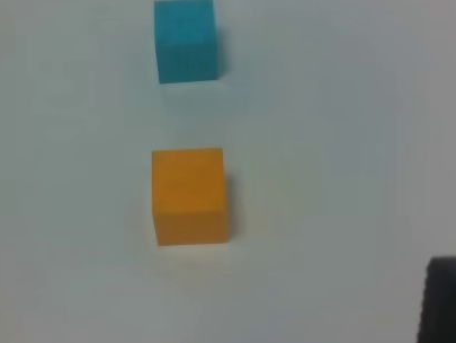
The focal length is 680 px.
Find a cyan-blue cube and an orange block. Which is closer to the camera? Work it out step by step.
Cyan-blue cube: pixel (186, 32), depth: about 43.6 cm
Orange block: pixel (188, 176), depth: about 37.1 cm
Comparison: 37.1 < 43.6
Answer: orange block
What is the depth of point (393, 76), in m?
0.453
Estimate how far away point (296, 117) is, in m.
0.436
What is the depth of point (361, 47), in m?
0.471
